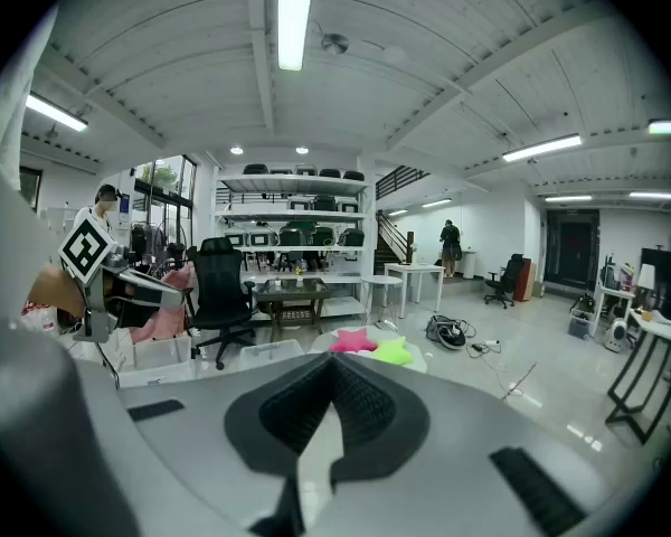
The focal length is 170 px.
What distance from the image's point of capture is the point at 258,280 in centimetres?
191.5

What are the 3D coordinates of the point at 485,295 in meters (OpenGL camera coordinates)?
(3.450, -0.629, -3.091)

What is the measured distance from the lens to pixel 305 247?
2005mm

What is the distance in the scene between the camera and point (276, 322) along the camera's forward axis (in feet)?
5.019

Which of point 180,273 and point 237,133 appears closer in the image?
point 180,273

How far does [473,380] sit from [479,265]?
4.114 m

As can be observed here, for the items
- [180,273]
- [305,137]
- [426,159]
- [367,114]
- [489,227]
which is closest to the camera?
[180,273]

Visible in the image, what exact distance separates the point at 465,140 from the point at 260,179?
331.3 centimetres

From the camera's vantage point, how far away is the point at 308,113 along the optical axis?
1.877 metres

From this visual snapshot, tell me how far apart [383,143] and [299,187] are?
177.5 centimetres

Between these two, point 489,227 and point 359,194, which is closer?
point 359,194

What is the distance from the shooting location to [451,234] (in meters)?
4.129

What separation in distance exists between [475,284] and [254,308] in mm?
5112

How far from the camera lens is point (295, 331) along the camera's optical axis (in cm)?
203.1

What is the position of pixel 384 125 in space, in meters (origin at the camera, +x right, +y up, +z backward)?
(0.762, 2.226, -2.113)

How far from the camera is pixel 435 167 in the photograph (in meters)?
2.913

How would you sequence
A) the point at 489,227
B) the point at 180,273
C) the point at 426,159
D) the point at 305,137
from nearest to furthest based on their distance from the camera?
the point at 180,273 → the point at 305,137 → the point at 426,159 → the point at 489,227

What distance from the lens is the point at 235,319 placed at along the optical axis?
1309 mm

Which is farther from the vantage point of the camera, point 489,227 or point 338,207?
point 489,227

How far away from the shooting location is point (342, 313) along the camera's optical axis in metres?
2.238

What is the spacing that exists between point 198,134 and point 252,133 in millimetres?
958

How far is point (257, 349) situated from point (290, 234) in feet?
4.613

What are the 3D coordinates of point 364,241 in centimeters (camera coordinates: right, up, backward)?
(40.7, 39.1, -236.0)
